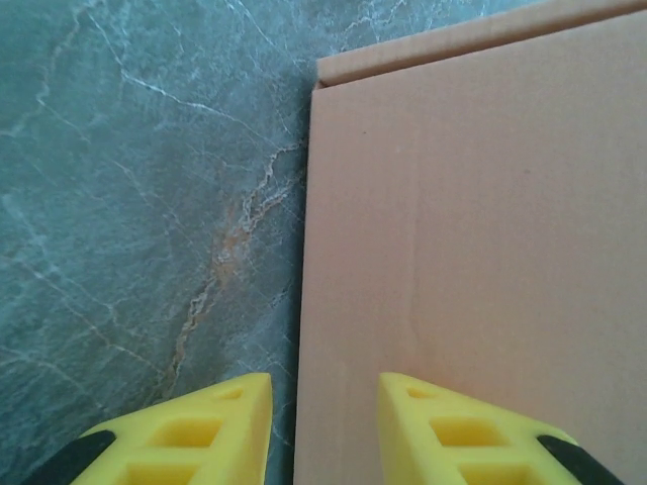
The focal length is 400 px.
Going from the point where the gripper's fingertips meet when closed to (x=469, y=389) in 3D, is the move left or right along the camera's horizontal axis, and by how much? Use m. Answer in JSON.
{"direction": "right", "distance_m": 0.030}

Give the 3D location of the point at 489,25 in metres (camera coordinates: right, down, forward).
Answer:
(0.037, -0.047, 0.084)

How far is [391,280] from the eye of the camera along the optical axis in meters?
0.094

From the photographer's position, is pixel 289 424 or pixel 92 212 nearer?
pixel 92 212

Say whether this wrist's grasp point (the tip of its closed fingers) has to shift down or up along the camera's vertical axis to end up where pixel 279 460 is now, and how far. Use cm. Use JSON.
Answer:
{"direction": "down", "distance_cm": 2.9}

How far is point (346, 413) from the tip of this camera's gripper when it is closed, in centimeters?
1.2

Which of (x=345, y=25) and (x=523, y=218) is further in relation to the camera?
(x=345, y=25)

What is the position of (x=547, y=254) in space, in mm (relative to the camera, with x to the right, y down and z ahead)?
(44, 2, 75)

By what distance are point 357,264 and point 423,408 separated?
39 millimetres

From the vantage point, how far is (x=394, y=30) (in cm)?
15.3

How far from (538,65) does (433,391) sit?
68 millimetres

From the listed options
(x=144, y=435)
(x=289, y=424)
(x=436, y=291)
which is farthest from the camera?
(x=289, y=424)

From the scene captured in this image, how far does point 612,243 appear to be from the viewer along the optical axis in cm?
6.9

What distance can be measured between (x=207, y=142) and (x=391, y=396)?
6.9 centimetres

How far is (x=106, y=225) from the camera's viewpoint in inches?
3.07

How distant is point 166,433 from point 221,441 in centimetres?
1.4

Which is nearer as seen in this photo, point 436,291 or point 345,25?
point 436,291

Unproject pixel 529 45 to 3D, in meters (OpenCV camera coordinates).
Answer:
(0.042, -0.040, 0.079)

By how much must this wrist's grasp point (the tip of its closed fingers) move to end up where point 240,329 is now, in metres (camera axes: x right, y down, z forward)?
(-0.022, -0.012, 0.010)

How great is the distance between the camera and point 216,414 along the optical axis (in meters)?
0.071

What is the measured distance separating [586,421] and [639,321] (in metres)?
0.020

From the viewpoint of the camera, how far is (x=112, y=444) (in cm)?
6.1

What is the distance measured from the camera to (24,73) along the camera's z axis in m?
0.067

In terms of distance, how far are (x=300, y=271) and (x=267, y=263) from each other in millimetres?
14

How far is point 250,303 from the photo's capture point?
4.16 inches

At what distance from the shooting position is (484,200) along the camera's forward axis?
0.082 m

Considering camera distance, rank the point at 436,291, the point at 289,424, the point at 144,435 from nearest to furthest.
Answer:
the point at 144,435, the point at 436,291, the point at 289,424
